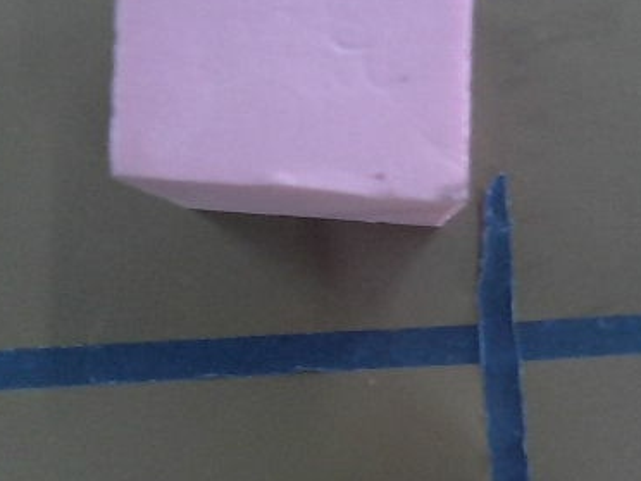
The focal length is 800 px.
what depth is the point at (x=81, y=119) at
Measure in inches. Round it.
Roughly 8 inches.

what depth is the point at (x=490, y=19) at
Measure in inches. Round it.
Roughly 8 inches.

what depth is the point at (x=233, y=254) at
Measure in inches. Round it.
Roughly 8 inches.

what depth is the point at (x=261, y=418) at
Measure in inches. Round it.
Roughly 8 inches.

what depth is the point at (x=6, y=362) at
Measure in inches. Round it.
Roughly 8 inches.

